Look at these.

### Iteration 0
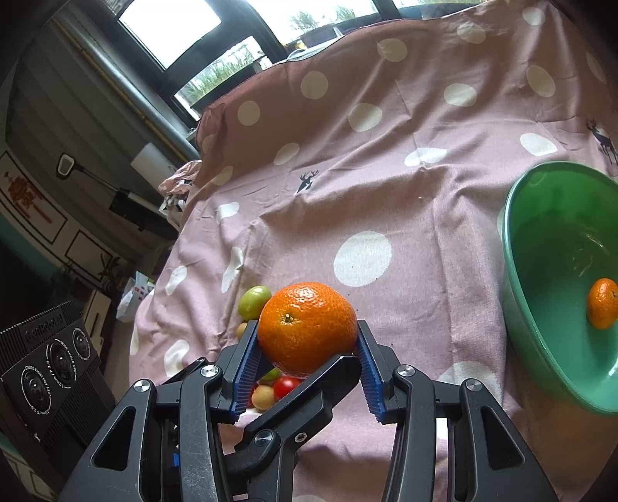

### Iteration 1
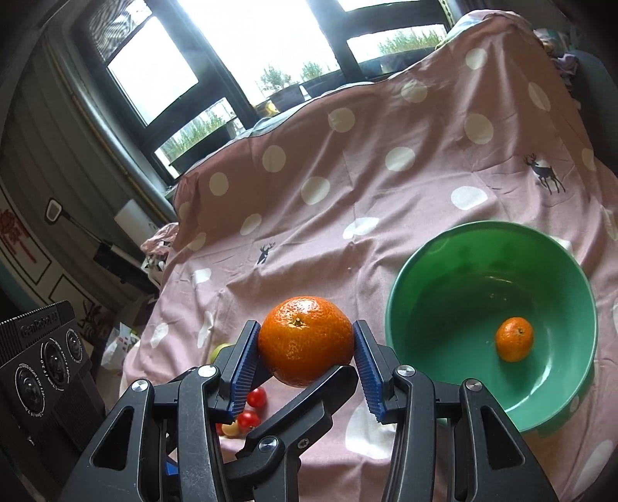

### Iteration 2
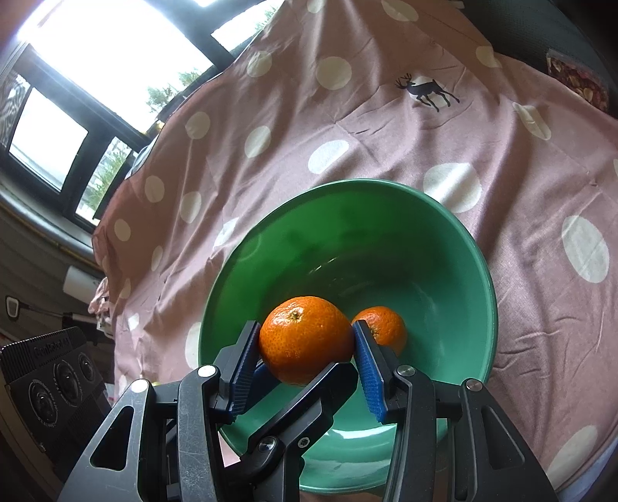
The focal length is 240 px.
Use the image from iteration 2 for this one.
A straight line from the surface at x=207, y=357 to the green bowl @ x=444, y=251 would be 0.193 m long.
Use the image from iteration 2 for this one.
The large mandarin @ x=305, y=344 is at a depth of 0.096 m.
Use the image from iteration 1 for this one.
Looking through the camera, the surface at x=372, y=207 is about 0.424 m away.
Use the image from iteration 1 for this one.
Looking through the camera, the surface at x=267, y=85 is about 1.002 m away.
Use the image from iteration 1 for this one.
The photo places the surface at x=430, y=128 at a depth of 0.409 m.
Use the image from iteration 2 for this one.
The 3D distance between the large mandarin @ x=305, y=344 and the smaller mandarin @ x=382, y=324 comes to 0.073 m.
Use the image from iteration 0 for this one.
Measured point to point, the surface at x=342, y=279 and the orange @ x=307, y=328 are 0.168 m apart.
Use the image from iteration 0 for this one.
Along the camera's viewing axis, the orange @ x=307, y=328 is 0.095 m out.
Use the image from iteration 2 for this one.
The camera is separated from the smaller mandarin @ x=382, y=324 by 0.148 m.
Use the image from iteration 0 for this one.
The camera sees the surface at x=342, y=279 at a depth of 0.259 m.
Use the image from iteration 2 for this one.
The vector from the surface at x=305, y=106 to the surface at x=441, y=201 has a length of 0.317 m.
